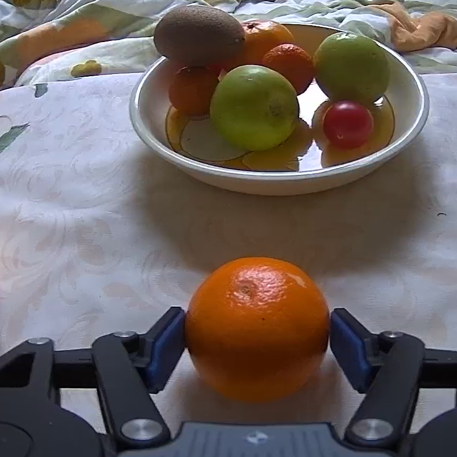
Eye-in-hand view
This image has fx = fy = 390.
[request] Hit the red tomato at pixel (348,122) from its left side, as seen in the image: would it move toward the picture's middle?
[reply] no
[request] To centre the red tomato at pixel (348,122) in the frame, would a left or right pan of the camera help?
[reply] right
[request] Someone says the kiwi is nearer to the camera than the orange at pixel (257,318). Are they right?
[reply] no
